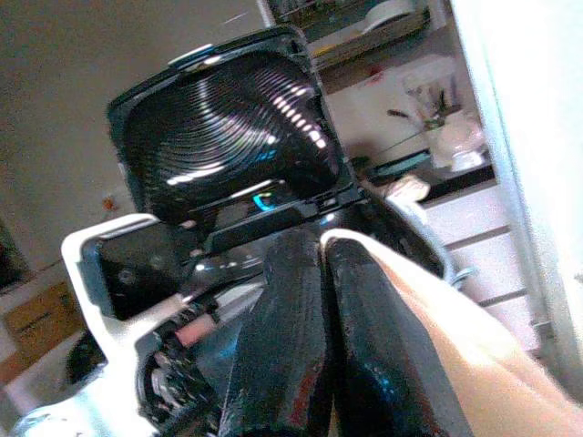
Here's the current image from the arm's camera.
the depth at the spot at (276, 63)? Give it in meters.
About 0.741 meters.

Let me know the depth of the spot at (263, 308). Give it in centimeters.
About 6.8 centimeters.

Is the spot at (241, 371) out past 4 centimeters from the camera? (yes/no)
Yes.

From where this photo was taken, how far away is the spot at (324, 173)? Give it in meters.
About 0.618 meters.

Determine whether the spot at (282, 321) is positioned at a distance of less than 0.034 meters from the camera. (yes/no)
No.

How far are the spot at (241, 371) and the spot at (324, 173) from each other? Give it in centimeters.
About 57.0 centimeters.

